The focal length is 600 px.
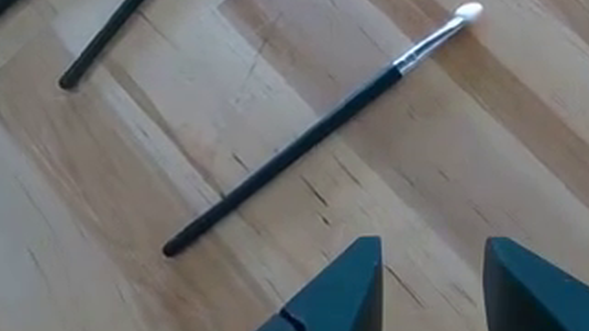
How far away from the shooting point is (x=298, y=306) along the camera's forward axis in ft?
0.251

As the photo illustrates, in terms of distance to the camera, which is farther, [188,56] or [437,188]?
[188,56]

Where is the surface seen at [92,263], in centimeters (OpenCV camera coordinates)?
(-7.2, 3.5, 22.8)

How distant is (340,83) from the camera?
0.220 metres

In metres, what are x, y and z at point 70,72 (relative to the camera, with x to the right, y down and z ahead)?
(-0.084, -0.036, 0.241)

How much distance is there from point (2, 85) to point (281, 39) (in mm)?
111

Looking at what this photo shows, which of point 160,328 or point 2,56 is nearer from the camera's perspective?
point 160,328

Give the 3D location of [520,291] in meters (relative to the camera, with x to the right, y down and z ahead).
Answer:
(0.032, 0.018, 0.081)

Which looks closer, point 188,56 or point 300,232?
point 300,232

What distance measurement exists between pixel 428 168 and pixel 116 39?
131 mm

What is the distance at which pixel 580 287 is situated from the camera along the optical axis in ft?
0.257

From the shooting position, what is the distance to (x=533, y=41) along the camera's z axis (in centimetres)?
20.7

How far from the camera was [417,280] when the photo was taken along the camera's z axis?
0.202 meters

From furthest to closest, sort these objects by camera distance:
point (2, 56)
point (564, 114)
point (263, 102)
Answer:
point (2, 56), point (263, 102), point (564, 114)

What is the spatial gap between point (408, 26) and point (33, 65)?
0.146m

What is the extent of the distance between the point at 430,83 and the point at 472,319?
0.085m

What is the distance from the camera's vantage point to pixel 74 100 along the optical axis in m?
0.241

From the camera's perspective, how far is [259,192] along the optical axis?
0.219 m

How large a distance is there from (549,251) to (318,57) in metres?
0.109

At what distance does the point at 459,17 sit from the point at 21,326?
0.195 meters

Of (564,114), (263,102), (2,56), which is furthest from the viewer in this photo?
(2,56)

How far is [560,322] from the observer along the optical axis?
0.223ft

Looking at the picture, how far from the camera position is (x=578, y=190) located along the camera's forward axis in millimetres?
195
